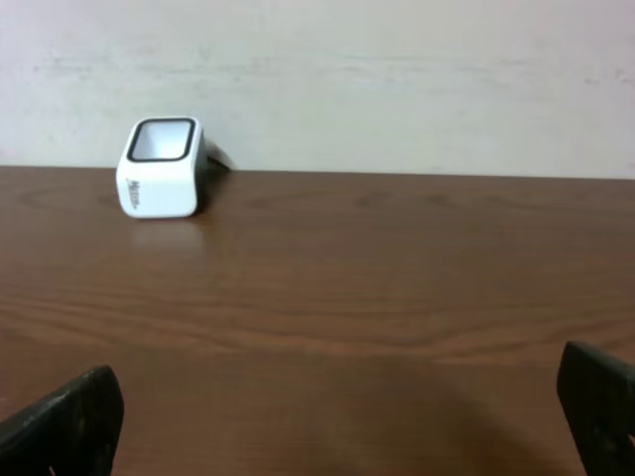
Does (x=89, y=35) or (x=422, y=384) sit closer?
(x=422, y=384)

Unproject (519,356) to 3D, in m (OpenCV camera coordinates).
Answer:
(0.150, 0.088, 0.314)

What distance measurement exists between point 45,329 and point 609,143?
661mm

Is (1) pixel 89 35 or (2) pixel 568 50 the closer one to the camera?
(2) pixel 568 50

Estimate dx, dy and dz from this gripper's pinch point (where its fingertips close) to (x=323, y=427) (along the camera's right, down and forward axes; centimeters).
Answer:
(0.2, 8.5, 17.4)

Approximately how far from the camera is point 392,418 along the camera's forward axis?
27.3 cm

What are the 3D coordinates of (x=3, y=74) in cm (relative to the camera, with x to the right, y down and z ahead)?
(-42.7, -22.2, 58.7)

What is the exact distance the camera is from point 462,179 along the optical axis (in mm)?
584

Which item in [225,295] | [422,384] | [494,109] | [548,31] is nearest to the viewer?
[422,384]

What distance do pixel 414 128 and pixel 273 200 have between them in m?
0.209

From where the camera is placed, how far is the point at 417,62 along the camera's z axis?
521mm

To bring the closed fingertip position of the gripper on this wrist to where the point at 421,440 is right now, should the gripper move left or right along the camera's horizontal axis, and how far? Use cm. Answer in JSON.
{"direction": "right", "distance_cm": 6.2}

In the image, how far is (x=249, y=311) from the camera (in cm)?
36.5

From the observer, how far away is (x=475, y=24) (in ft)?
1.616

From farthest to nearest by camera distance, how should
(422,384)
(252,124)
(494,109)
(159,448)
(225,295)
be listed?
(252,124) → (494,109) → (225,295) → (422,384) → (159,448)

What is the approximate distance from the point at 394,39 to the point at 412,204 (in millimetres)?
199

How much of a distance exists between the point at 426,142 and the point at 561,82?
6.85 inches

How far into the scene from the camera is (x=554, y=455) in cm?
24.9

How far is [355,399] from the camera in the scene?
28.7 cm

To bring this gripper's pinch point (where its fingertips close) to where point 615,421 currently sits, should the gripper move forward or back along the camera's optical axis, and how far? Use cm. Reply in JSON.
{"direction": "back", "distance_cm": 1.9}

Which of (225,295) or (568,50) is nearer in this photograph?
(225,295)

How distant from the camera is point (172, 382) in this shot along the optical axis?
30.3 centimetres

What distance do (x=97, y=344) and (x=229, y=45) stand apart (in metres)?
0.385

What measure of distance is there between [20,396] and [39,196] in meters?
0.352

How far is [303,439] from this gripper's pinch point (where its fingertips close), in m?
0.190

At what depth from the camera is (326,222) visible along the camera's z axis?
1.602ft

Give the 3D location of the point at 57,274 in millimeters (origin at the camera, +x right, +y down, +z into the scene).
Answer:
(-249, 35, 414)
